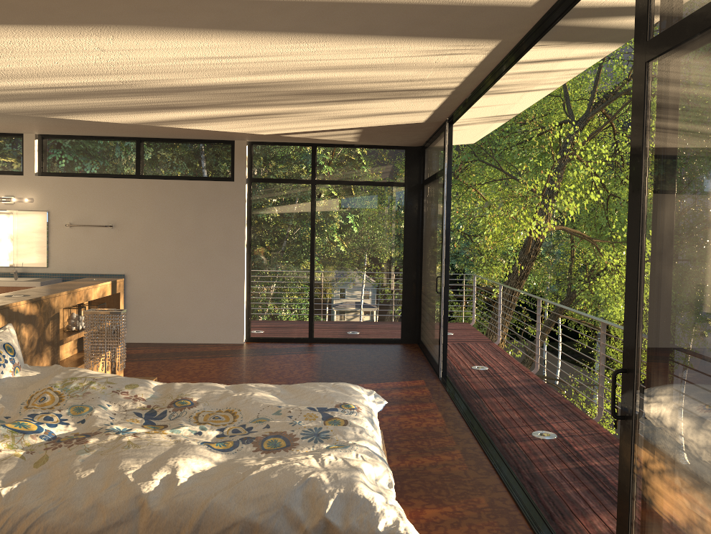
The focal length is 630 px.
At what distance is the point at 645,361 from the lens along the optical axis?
193cm

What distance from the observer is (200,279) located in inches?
310

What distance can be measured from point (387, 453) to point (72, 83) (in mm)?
2788

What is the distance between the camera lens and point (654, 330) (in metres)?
1.87

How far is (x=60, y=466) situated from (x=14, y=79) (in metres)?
1.83

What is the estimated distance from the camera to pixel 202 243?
7835mm

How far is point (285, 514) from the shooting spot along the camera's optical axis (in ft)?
6.69

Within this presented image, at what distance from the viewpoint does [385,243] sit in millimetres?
7969

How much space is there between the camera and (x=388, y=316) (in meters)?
8.03

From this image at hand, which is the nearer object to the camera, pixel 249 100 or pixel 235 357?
pixel 249 100

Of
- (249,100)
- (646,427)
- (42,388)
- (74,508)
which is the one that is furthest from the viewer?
(249,100)

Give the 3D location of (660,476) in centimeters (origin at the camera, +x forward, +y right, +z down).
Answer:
(183, 90, 62)

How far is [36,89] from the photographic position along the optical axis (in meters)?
3.25

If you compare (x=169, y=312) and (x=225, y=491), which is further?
(x=169, y=312)

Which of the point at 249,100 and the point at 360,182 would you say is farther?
the point at 360,182

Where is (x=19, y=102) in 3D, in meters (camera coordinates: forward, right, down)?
(3.46, -1.77, -0.87)

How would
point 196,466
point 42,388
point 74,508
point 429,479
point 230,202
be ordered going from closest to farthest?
point 74,508, point 196,466, point 42,388, point 429,479, point 230,202

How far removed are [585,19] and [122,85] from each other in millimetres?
2406

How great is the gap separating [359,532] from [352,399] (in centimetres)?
119

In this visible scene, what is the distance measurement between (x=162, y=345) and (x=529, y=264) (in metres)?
6.40

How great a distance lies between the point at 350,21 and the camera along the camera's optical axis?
2.75m

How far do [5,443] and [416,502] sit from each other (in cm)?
196

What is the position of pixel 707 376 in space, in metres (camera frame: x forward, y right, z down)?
(1.59, 0.91, 0.28)
